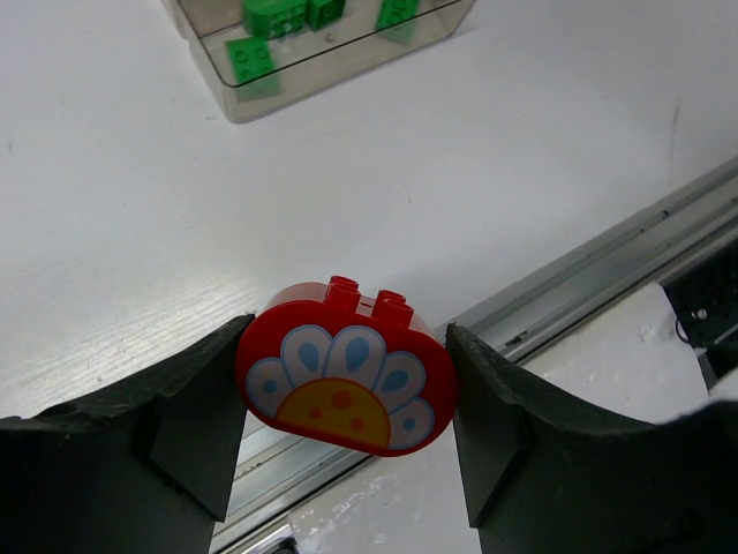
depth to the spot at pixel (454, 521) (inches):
14.8
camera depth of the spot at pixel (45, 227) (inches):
12.9
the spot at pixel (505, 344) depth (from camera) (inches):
16.3
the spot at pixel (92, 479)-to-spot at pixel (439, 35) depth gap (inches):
13.5
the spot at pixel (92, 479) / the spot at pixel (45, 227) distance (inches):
13.3
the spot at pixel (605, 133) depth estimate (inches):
17.7
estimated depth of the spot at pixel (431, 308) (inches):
15.4
